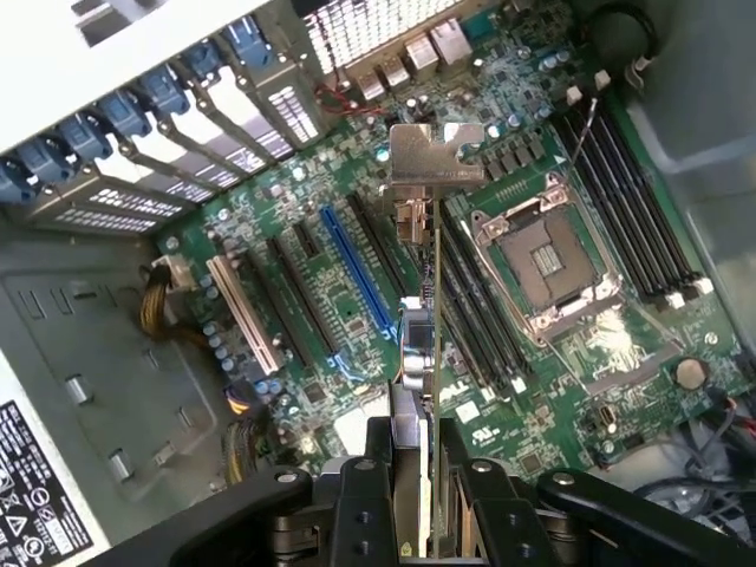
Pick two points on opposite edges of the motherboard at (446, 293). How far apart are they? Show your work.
Physical size ≈ 30.6 cm
Endpoints: (258, 398), (658, 175)
Apparent size = √((658 - 258)² + (398 - 175)²) = 458 px
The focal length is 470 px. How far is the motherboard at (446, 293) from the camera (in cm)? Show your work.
Depth = focal length · physical size / apparent size = 470 · 30.6 / 458 = 31.4 cm
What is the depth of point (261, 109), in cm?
22.8
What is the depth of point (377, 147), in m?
0.31
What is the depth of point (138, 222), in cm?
28.9
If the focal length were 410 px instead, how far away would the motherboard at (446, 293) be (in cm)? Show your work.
Depth = focal length · physical size / apparent size = 410 · 30.6 / 458 = 27.4 cm
